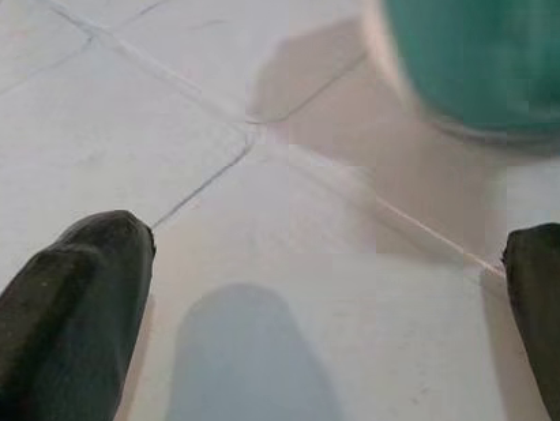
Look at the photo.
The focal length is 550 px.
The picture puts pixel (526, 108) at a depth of 12.4 centimetres.
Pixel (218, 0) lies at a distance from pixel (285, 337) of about 16.8 centimetres.
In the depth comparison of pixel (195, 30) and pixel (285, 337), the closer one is pixel (285, 337).
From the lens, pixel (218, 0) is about 23.2 centimetres away.
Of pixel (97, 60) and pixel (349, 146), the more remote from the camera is pixel (97, 60).
